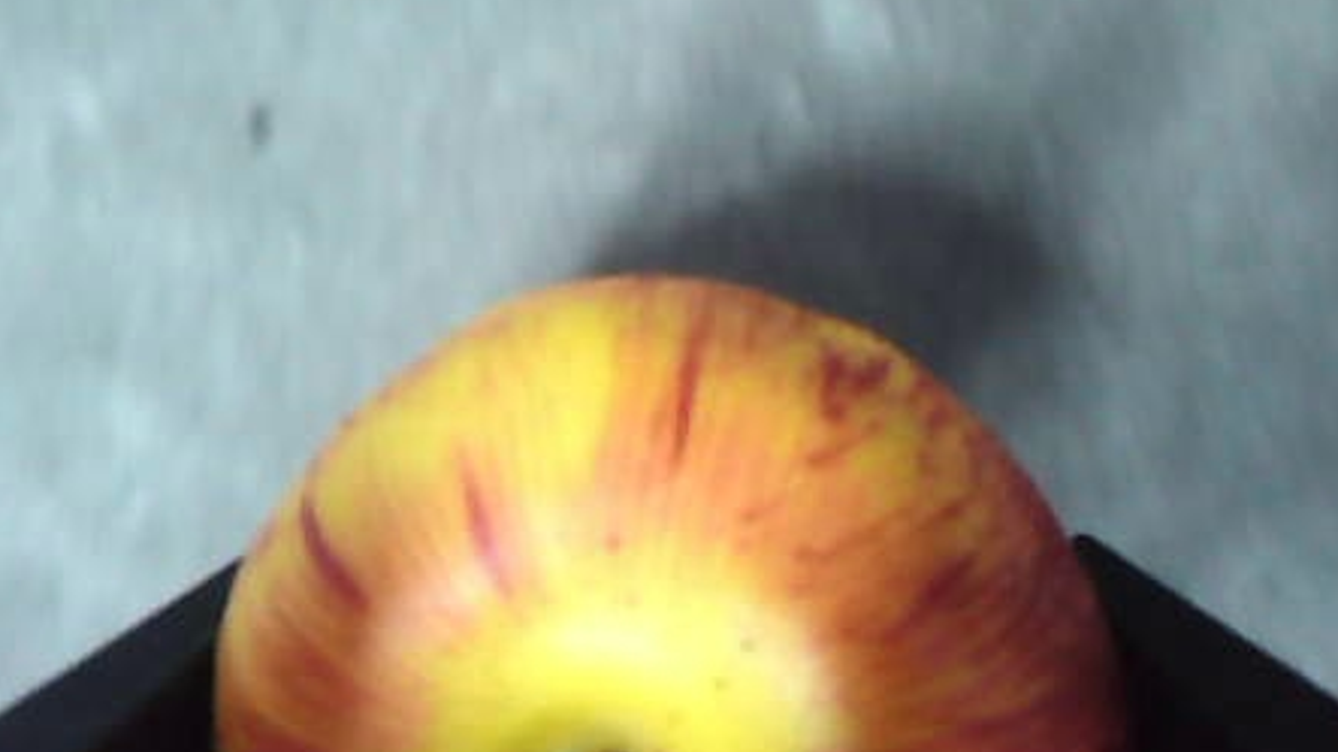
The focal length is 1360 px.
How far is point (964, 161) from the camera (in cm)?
14.8
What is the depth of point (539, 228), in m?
0.154
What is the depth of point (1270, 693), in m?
0.092
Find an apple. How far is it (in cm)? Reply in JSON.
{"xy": [659, 662], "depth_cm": 8.3}
